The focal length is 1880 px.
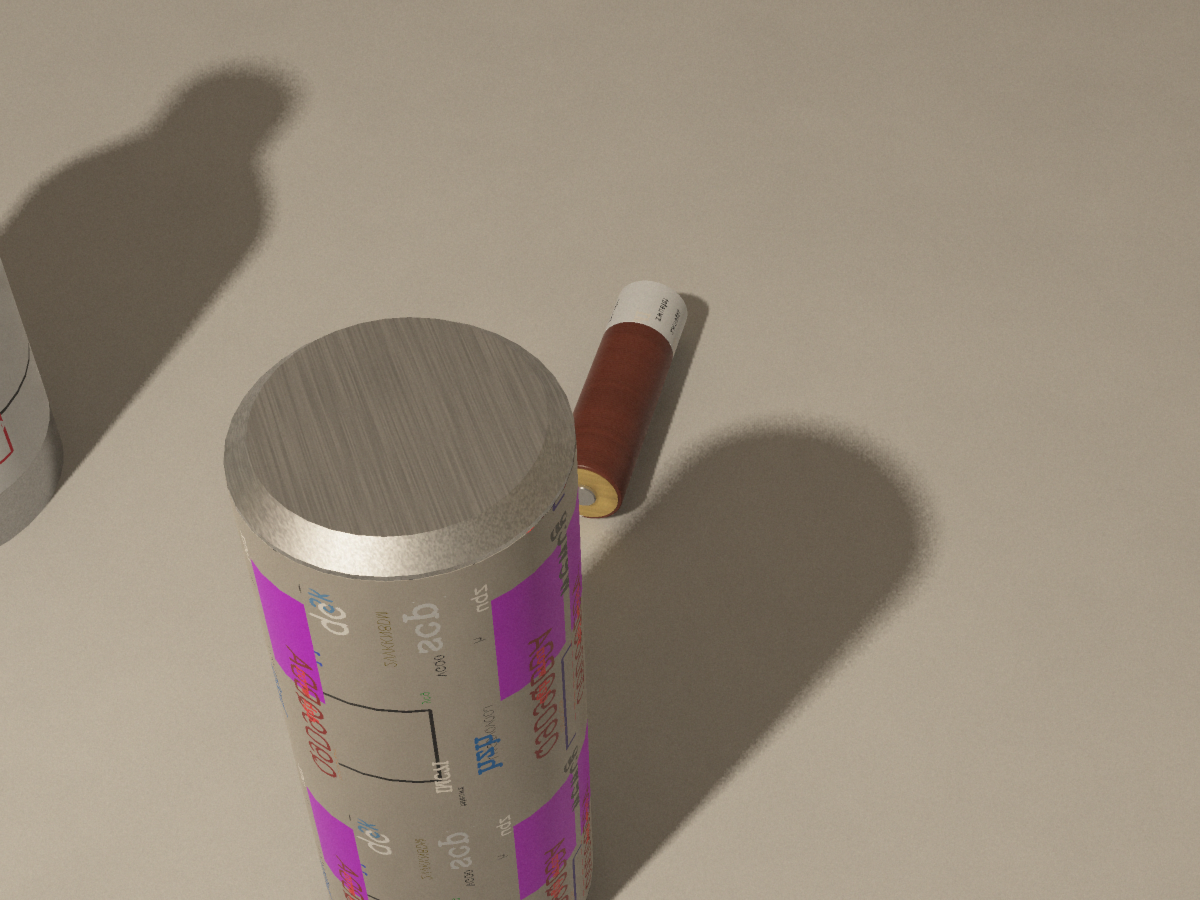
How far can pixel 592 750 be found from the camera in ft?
1.308

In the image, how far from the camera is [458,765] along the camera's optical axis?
0.302 metres

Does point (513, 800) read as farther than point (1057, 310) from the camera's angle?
No

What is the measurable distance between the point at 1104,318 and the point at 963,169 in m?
0.067

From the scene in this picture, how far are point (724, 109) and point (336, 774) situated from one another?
29.3 centimetres

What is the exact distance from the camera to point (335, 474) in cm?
27.3

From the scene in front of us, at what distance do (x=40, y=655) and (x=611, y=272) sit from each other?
7.02 inches

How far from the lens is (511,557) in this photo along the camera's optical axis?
272mm

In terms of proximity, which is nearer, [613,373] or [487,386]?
[487,386]

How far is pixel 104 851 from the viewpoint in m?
0.384

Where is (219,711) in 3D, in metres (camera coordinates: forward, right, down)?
(0.407, -0.083, 0.057)

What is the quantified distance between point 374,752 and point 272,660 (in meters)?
0.023

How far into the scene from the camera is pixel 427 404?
0.282 m

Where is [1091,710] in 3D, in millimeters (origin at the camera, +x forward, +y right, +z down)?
(403, 106, 56)

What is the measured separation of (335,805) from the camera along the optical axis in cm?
32.0

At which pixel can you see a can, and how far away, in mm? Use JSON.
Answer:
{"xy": [423, 607], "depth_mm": 271}

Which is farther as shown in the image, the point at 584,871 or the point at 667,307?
the point at 667,307

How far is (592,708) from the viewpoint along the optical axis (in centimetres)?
40.6
